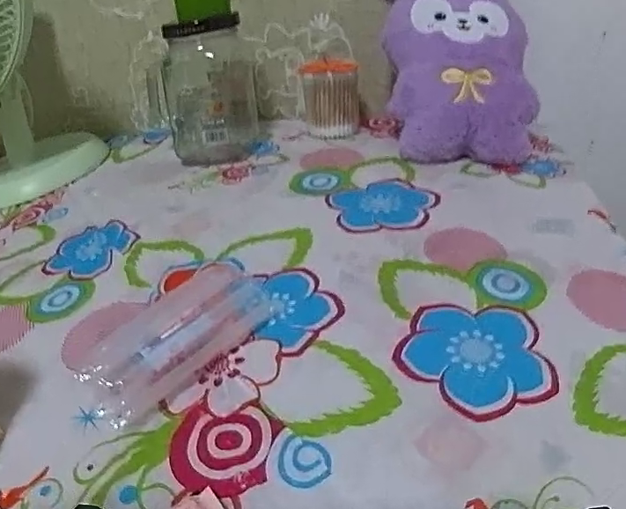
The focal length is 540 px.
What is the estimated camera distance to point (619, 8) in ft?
1.622

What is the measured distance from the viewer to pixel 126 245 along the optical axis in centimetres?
38.4

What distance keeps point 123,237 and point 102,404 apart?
0.186 meters

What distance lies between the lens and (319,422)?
8.83 inches

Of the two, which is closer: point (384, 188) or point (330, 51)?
point (384, 188)

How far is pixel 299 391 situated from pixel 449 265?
0.134 metres

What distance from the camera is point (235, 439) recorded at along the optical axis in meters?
0.219

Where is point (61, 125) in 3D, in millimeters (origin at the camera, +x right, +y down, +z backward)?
(-331, -183, -655)

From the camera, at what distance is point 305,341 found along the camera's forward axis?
272 millimetres

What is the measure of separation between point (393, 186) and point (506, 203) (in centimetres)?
9.1

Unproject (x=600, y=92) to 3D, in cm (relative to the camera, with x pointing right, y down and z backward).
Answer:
(32.5, -20.2, -54.8)

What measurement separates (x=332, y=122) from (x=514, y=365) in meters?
0.357

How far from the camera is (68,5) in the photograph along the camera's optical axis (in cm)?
57.2

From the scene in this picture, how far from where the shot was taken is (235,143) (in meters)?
0.501

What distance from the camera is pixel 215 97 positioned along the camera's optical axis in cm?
47.4

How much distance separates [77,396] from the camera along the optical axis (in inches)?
9.89

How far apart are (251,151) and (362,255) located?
22.6 cm

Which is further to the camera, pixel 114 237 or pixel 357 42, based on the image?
pixel 357 42

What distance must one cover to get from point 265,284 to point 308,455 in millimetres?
132

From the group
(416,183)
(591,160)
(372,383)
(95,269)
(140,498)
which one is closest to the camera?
(140,498)

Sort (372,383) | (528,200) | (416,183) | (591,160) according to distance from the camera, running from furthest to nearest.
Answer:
(591,160) → (416,183) → (528,200) → (372,383)

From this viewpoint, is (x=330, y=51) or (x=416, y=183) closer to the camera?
(x=416, y=183)

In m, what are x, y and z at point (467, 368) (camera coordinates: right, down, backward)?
(0.073, 0.053, -0.245)
